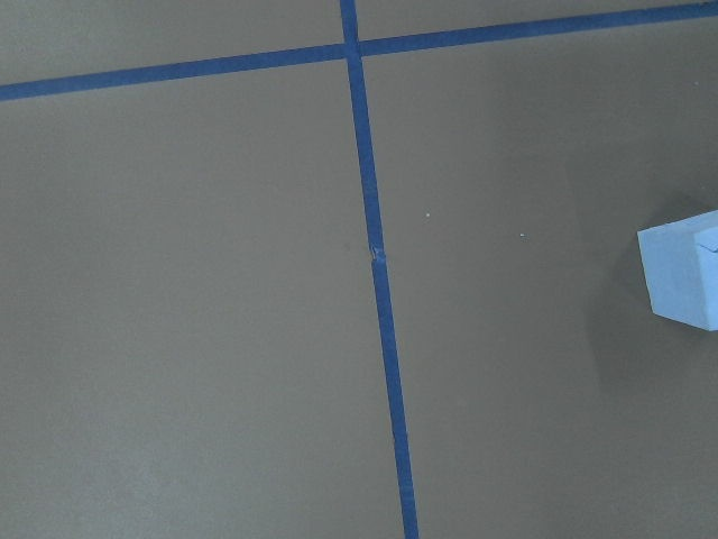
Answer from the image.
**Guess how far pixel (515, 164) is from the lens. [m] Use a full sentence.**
Seen from the camera, pixel (515, 164) lies at a depth of 0.355 m.

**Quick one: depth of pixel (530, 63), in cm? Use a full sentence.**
The camera is separated from pixel (530, 63) by 35.0 cm.

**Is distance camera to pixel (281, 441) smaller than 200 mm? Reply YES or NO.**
NO

